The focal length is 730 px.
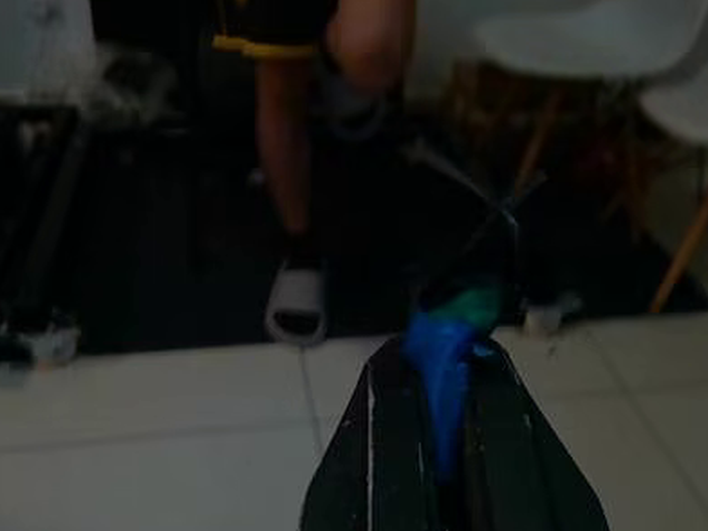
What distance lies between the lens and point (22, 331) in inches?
48.45

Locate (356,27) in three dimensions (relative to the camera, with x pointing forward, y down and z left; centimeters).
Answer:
(92.0, -29.8, -0.4)

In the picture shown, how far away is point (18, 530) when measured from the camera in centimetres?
101.5

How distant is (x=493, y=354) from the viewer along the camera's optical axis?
92mm

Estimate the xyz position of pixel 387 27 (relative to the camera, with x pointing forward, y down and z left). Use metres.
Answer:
(0.909, -0.294, -0.042)

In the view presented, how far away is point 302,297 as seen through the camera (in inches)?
54.04

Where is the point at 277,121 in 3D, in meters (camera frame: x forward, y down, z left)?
(1.244, -0.242, 0.129)

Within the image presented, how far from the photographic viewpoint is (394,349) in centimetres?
9.2

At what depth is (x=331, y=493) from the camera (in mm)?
77

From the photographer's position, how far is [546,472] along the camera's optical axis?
0.078 metres

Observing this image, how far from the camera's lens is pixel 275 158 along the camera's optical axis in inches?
50.90

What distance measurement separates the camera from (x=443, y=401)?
84 mm

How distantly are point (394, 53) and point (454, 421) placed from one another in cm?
88.0
